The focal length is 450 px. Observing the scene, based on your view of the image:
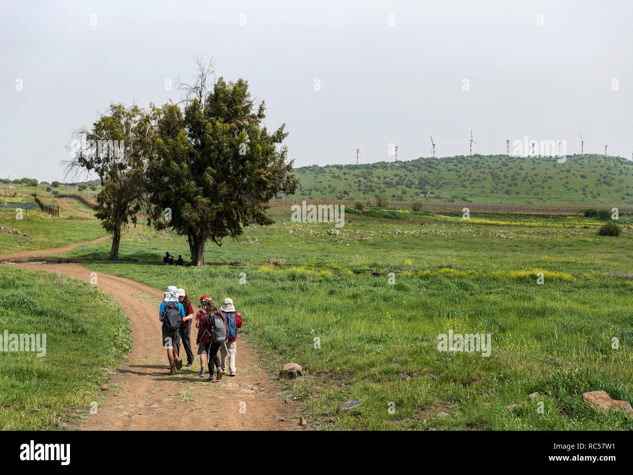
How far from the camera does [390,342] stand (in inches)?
524

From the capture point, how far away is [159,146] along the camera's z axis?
35.3 metres

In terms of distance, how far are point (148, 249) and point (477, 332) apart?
139 feet

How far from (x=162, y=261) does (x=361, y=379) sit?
117 ft

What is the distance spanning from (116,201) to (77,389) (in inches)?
1308

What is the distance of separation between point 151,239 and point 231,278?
120 ft

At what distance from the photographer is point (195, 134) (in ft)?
126

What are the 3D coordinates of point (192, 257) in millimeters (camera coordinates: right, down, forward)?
(-11054, 1748, 40342)

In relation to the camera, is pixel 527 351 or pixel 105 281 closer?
pixel 527 351

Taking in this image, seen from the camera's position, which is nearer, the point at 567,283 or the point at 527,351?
the point at 527,351

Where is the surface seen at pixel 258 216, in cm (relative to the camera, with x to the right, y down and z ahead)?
(-502, -179, 3942)

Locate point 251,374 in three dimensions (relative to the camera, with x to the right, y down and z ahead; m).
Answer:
(-1.77, 3.74, 12.33)

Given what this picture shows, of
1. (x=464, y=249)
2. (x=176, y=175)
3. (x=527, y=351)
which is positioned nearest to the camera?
(x=527, y=351)

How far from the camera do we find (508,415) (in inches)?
293

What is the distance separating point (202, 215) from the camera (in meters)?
36.0

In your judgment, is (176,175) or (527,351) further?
(176,175)

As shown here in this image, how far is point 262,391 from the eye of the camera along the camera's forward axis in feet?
35.8

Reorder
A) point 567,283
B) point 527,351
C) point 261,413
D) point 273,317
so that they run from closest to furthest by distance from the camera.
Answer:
point 261,413, point 527,351, point 273,317, point 567,283

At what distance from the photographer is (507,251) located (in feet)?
173

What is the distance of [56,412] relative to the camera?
8.55 meters

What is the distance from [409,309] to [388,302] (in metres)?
1.72

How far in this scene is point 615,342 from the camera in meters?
13.0
